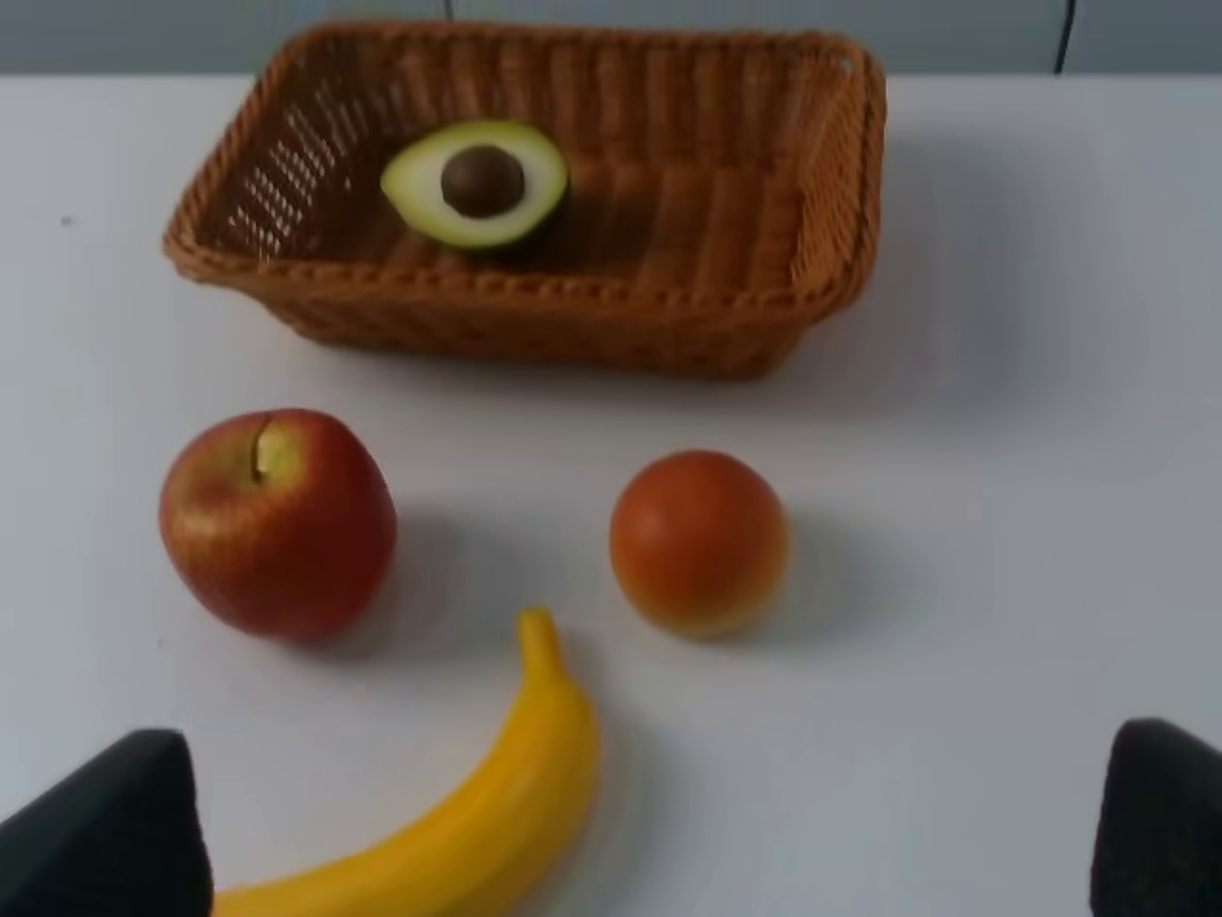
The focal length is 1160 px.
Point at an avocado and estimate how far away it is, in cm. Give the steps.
Location: (478, 186)
Endpoints: (382, 185), (568, 185)
Apparent size = 568 - 382 = 186 px
True size: about 9.0 cm
Depth = focal length * true size / apparent size = 1160 * 9.0 / 186 = 56.1 cm
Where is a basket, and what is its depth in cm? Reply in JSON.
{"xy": [762, 228], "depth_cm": 56.7}
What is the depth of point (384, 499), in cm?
42.5
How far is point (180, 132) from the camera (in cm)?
66.4
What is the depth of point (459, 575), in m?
0.455
